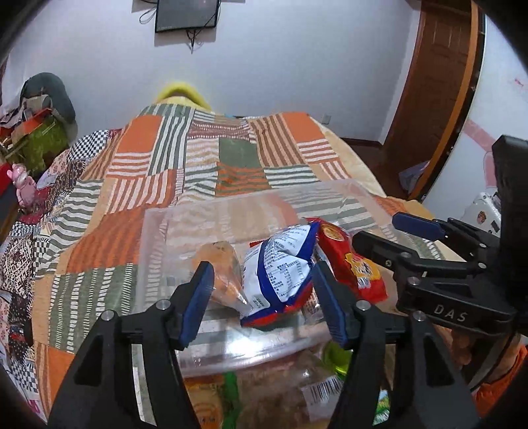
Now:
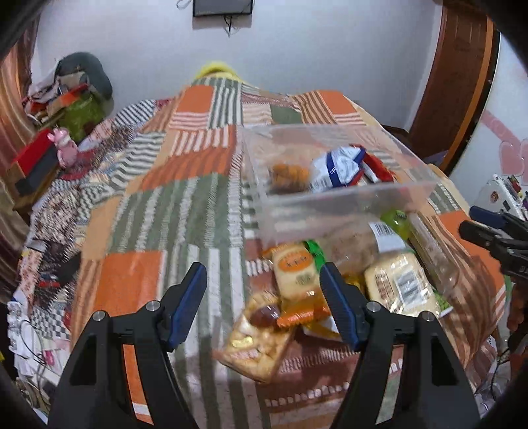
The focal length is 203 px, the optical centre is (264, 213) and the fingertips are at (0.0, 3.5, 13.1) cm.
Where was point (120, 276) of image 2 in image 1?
[60, 375]
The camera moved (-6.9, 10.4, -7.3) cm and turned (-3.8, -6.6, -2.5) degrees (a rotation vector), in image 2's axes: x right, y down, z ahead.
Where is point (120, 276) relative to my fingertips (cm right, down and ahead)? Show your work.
Same point in image 1: (60, 375)
Lens distortion: too large to triangulate
Estimated depth ~ 19.6 cm
Right of the camera ~ -17.9 cm
Down from the camera ~ 7.8 cm
From the fingertips = (right, down, depth) - fingertips = (-17.9, 7.8, 19.6) - (0.0, 3.5, 13.1) = (-17.9, 4.3, 6.5) cm
Would closing now pinch that exact spot? no
